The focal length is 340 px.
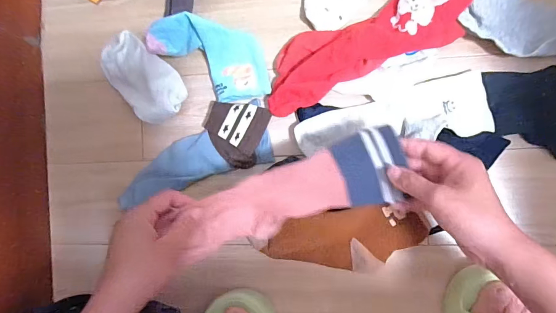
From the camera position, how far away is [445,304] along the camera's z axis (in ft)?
1.459

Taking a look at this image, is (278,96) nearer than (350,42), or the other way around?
(350,42)

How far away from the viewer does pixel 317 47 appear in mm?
459

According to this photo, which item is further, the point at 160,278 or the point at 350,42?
the point at 350,42

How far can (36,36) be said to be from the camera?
0.521m

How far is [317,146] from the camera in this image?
461mm

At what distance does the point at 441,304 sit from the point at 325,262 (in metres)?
0.158

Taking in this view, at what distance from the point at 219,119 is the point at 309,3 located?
0.656 feet

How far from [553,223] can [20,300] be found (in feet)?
2.438

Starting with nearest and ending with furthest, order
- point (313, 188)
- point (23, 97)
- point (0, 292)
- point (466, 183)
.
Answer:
point (466, 183)
point (313, 188)
point (0, 292)
point (23, 97)

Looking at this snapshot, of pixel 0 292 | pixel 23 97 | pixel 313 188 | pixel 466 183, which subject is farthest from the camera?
pixel 23 97

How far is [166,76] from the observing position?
47.6 cm

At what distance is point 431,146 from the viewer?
0.356 m

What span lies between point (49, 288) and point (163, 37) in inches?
16.00

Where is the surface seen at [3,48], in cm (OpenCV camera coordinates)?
(-37.7, -14.8, 47.2)

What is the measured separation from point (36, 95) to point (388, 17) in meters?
0.519

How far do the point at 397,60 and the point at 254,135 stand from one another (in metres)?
0.216

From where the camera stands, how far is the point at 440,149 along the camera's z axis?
349 mm

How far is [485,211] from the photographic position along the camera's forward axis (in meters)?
0.295

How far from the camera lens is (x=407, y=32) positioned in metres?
0.429

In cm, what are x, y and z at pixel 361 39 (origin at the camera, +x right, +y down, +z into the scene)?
(10.1, -14.1, 41.6)

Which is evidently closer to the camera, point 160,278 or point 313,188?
point 160,278

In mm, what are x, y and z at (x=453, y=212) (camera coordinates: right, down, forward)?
(157, 50, 308)
